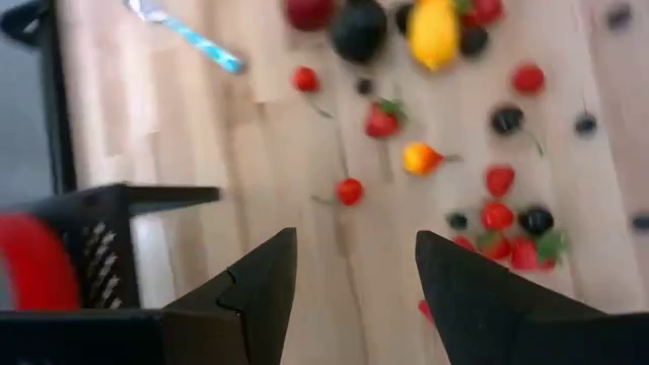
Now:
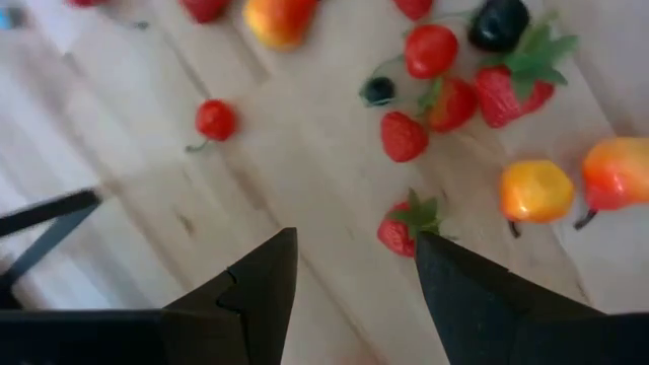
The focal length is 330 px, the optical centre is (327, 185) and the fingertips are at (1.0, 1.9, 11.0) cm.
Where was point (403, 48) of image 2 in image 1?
[480, 206]
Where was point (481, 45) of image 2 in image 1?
[524, 226]
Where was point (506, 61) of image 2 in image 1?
[535, 239]
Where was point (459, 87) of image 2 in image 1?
[506, 241]
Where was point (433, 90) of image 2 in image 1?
[491, 236]
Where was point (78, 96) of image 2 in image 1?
[251, 128]
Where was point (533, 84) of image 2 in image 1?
[546, 260]
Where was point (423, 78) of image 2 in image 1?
[488, 228]
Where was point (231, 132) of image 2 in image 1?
[354, 202]
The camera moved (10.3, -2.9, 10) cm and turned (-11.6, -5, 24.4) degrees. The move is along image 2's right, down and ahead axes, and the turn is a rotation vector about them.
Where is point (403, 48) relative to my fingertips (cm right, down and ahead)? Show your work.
Match in image 1: (480, 206)
Lens distortion: small
Without the rotation = (480, 206) rotated by (11.6, 5, -24.4) degrees = (501, 63)
Shift in x = 501 − 403 = 98 px
Pixels from centre = 501 − 327 = 174 px
Depth = (focal length × move right − pixels from centre × move ahead) / shift = (330 × 10.3 − 174 × 10) / 98 = (3399 − 1740) / 98 = 1659 / 98 = 16.9 cm
Right of the camera = (x − centre x) × depth / focal length = (403 − 327) × 16.9 / 330 = 3.9 cm
Down from the camera = (y − centre y) × depth / focal length = (48 − 185) × 16.9 / 330 = -7.0 cm
Offset = (right, down, depth) − fingertips = (3.9, -7.0, 16.9) − (1.0, 1.9, 11.0) = (2.9, -8.9, 5.9) cm
Would the fingertips close on that exact spot? no
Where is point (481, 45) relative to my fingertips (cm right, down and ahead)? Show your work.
Match in image 1: (524, 226)
Lens distortion: small
Without the rotation = (524, 226) rotated by (11.6, 5, -24.4) degrees = (554, 63)
Shift in x = 554 − 481 = 73 px
Pixels from centre = 554 − 327 = 227 px
Depth = (focal length × move right − pixels from centre × move ahead) / shift = (330 × 10.3 − 227 × 10) / 73 = (3399 − 2270) / 73 = 1129 / 73 = 15.5 cm
Right of the camera = (x − centre x) × depth / focal length = (481 − 327) × 15.5 / 330 = 7.2 cm
Down from the camera = (y − centre y) × depth / focal length = (45 − 185) × 15.5 / 330 = -6.6 cm
Offset = (right, down, depth) − fingertips = (7.2, -6.6, 15.5) − (1.0, 1.9, 11.0) = (6.2, -8.5, 4.5) cm
Would the fingertips close on that exact spot? no
